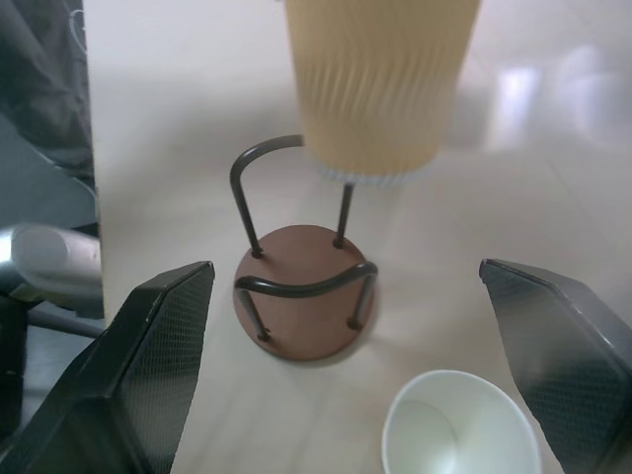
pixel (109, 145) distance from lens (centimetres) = 35.2
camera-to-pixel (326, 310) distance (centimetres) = 28.1
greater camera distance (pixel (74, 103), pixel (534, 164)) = pixel (74, 103)
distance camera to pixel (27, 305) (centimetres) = 43.3
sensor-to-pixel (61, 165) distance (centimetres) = 108.3
